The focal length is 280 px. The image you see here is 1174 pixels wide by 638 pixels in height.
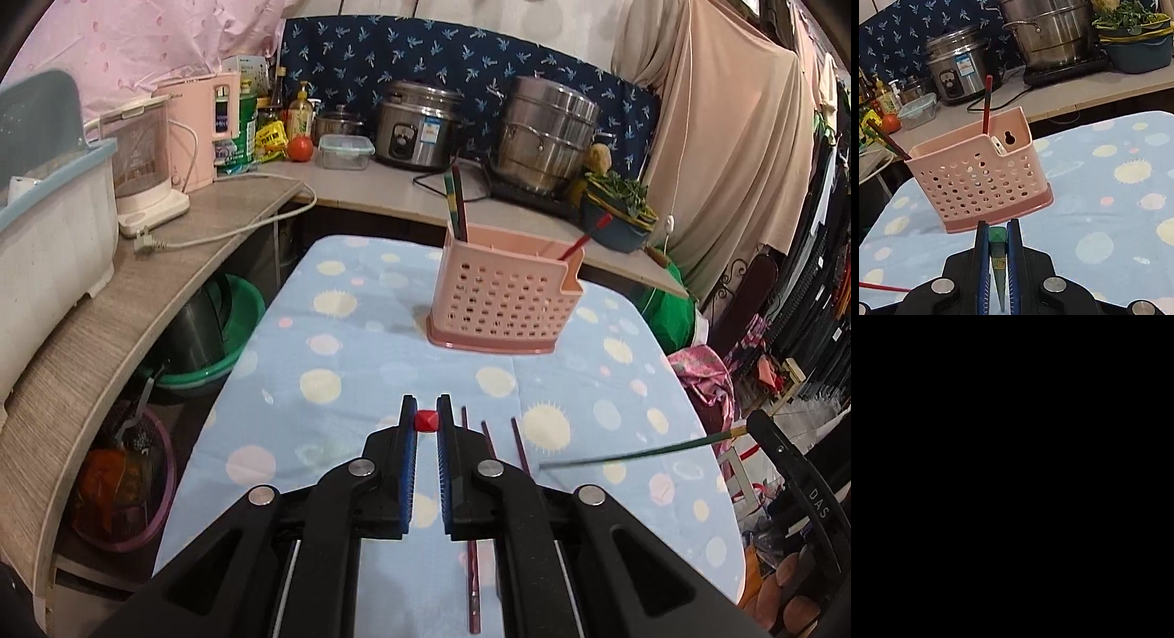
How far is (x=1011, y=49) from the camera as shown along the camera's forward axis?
1202 mm

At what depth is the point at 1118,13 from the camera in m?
0.653

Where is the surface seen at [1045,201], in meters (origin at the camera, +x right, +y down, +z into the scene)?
(0.044, 0.068, 0.433)

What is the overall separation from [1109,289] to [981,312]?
24.6cm

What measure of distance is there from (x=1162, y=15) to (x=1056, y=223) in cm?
68.1

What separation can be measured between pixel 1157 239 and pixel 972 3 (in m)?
1.137

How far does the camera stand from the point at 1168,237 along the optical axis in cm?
29.2

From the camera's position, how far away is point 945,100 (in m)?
1.034

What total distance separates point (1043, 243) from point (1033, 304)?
30.2 cm

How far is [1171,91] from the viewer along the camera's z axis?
2.334 ft

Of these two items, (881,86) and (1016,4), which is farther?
(881,86)

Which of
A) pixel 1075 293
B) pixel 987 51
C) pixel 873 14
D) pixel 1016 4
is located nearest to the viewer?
pixel 1075 293

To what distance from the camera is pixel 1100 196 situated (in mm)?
404

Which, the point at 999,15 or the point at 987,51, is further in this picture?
the point at 999,15

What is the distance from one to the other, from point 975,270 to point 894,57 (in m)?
1.390

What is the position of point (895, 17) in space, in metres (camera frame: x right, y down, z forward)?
(-0.548, -0.648, 1.117)

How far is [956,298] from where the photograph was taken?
0.238 feet

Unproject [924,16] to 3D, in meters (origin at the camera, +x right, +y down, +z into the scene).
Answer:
(-0.401, -0.630, 1.116)

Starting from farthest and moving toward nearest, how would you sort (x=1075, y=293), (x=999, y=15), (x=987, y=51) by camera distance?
(x=999, y=15), (x=987, y=51), (x=1075, y=293)

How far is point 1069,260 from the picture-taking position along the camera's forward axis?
12.67 inches

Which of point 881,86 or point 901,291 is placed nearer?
point 901,291

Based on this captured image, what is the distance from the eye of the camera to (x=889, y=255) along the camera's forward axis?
44.8cm

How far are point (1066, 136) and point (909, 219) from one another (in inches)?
14.54
